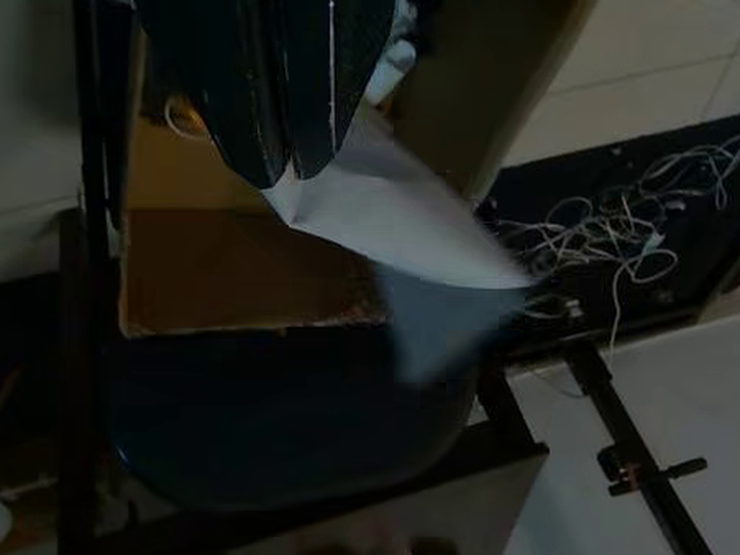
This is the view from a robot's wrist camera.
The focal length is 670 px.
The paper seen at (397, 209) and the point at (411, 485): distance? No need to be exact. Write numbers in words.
seventy-nine centimetres

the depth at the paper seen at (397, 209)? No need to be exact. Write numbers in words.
twelve centimetres

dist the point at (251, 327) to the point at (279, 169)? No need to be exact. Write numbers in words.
fifty-seven centimetres

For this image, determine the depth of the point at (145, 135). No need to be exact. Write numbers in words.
sixty-four centimetres

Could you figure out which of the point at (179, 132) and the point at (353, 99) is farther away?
the point at (179, 132)

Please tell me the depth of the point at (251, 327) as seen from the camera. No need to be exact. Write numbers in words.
sixty-five centimetres

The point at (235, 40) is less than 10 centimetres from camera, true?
yep

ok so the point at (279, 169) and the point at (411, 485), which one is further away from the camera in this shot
the point at (411, 485)

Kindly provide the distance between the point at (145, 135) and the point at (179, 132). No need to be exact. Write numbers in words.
four centimetres

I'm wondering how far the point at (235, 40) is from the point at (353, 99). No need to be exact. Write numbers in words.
two centimetres

